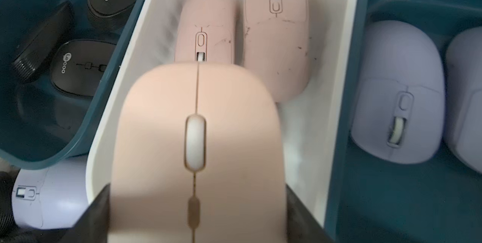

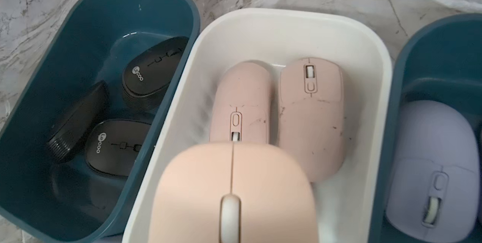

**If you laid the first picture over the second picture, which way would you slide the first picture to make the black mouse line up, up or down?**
down

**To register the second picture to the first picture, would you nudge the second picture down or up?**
up

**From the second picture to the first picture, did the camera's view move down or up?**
down

